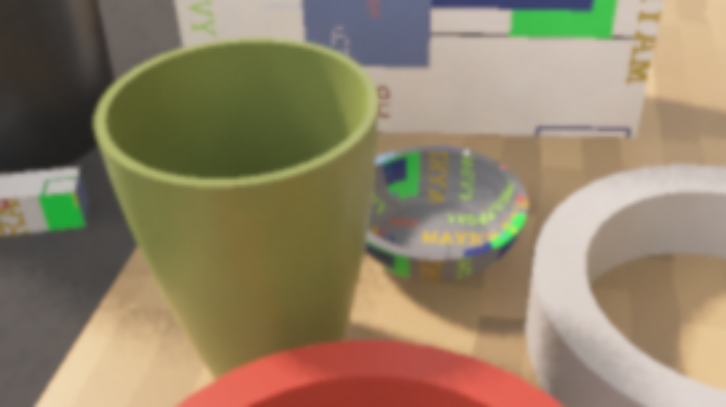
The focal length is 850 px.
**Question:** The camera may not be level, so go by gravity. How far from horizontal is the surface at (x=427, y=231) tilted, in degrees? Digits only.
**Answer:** 0

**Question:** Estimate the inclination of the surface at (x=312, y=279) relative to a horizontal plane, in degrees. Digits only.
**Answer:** 82

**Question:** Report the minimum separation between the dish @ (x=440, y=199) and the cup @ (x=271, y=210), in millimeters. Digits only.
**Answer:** 13

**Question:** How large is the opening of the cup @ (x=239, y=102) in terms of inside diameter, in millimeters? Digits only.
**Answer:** 56

